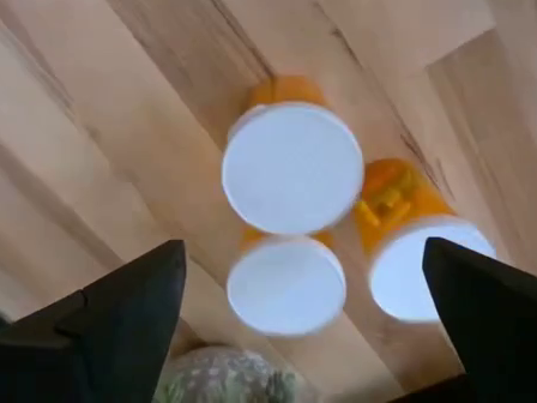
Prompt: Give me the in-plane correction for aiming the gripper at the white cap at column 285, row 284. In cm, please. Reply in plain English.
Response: To center the white cap at column 285, row 284 on the tool axis, the gripper moves 0.6cm to the left and 3.0cm down.

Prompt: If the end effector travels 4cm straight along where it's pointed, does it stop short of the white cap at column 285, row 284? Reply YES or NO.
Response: NO

